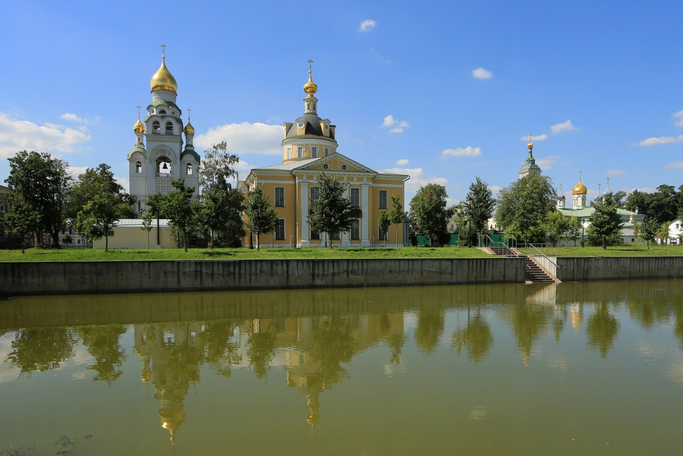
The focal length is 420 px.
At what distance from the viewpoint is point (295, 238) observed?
4512cm

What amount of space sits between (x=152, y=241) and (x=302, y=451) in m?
40.1

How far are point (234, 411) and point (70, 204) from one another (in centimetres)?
5235

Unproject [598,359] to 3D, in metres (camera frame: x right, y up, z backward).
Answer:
(7.89, -4.04, -12.77)

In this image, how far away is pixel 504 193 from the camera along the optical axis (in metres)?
68.0

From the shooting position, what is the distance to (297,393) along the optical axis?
395 inches

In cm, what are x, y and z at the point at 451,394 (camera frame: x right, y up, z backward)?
(262, -394, -988)

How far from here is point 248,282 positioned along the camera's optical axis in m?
27.9

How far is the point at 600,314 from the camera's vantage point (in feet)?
67.5

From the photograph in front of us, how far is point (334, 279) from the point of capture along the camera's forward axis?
2930cm

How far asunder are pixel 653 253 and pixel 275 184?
38445 millimetres

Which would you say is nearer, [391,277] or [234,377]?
[234,377]

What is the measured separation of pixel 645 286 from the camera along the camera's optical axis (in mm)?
31312

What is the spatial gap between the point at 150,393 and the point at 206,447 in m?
3.49

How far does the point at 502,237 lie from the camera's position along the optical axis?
161 feet

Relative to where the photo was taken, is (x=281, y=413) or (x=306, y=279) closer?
(x=281, y=413)

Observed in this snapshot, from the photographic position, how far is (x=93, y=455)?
7156 mm

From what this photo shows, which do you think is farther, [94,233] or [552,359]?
[94,233]

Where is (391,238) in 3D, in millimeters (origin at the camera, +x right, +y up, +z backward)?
(5740, -1190, -48031)

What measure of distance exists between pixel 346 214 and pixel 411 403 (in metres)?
30.0

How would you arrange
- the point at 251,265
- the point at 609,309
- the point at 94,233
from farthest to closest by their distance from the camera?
the point at 94,233
the point at 251,265
the point at 609,309

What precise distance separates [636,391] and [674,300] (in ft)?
64.0

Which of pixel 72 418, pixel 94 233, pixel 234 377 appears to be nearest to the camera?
pixel 72 418
